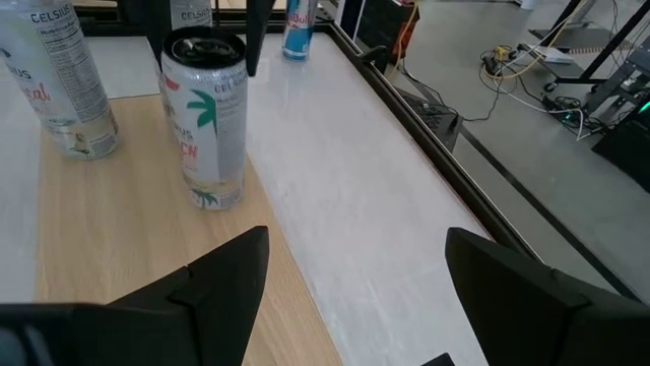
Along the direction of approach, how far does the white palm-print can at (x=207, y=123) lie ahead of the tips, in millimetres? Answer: around 154 mm
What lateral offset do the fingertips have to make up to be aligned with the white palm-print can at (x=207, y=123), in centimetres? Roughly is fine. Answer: 11 cm to the left
